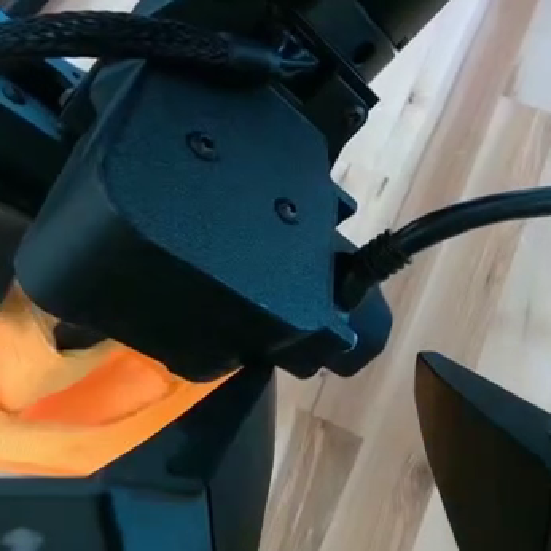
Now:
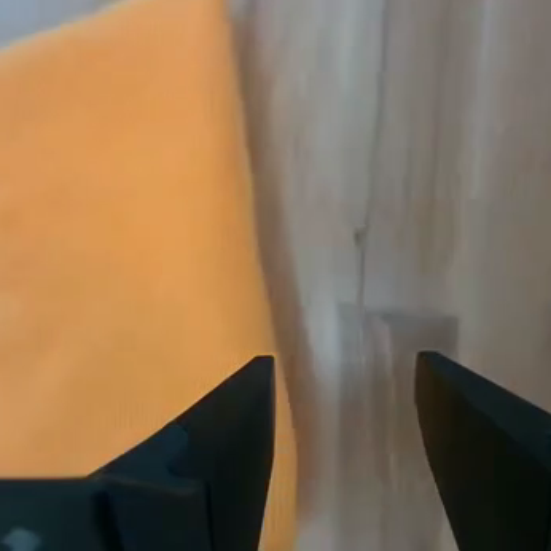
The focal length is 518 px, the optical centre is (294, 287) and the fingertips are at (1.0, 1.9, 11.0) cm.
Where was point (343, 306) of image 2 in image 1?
[300, 413]
